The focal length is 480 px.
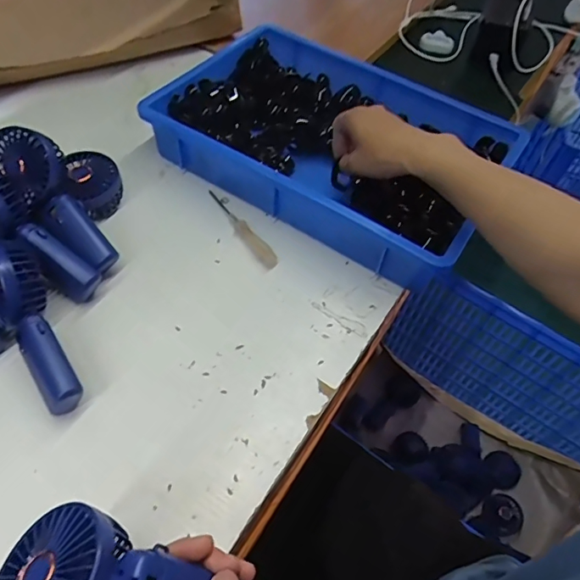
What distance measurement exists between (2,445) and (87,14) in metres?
0.889

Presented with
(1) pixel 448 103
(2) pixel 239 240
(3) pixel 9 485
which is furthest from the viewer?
(1) pixel 448 103

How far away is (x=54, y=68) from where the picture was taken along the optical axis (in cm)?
72.4

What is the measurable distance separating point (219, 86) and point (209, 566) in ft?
1.891

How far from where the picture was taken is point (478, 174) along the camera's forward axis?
1.507ft

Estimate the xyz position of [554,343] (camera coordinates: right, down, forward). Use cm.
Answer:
(57.4, 11.7, 105.3)

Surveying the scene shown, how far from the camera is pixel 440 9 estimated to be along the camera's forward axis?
1.046 m

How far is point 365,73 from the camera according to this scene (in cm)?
69.4

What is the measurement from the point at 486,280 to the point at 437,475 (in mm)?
475

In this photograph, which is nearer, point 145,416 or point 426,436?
point 145,416

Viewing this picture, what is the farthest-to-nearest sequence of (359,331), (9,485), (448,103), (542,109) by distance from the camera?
1. (542,109)
2. (448,103)
3. (359,331)
4. (9,485)

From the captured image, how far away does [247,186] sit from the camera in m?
0.611

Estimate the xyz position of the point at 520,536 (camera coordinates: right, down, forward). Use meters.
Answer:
(0.553, 0.592, 1.163)

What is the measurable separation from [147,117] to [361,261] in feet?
1.067

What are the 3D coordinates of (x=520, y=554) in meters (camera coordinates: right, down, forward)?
(0.539, 0.620, 1.133)

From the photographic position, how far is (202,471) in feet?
1.430

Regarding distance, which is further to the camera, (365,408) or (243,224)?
(365,408)

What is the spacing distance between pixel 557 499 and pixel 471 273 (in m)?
0.636

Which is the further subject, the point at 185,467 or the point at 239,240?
the point at 239,240

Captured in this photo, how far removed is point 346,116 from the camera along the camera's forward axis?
54.4cm

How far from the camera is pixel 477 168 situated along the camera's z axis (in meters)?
0.461

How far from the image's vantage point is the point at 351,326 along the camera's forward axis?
539 mm

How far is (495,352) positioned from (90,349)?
0.987 meters
